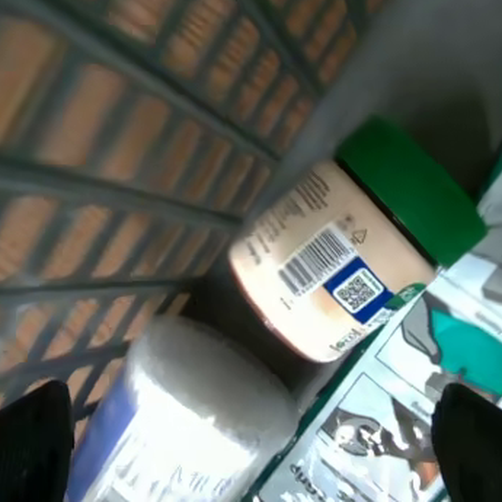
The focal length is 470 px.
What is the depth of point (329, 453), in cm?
22.3
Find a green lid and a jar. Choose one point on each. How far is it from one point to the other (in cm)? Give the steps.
Green lid: at (405, 179), depth ≈ 16.6 cm
Jar: at (341, 253), depth ≈ 16.4 cm
Offset across the image ≈ 3.5 cm
Depth offset = 16.6 - 16.4 = 0.2 cm
Total distance = √(offset across the image² + depth offset²) = √(3.5² + 0.2²) = 3.5 cm
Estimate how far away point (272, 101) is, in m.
0.187
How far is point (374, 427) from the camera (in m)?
0.215
